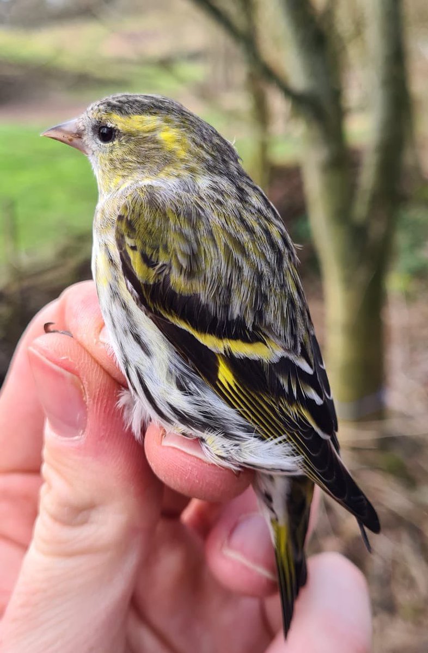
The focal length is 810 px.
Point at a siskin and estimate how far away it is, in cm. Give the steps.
Pixel: (212, 313)
Edge pixels: (117, 98), (286, 630)
Size in the image = √((286 - 117)² + (630 - 98)²) = 558 px
Physical size ≈ 10.3 cm
Distance from the camera = focal length × physical size / size in the image = 810 × 10.3 / 558 = 15.0 cm
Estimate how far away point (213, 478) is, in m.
0.152
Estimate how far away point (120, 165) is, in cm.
16.0
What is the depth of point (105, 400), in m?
0.153
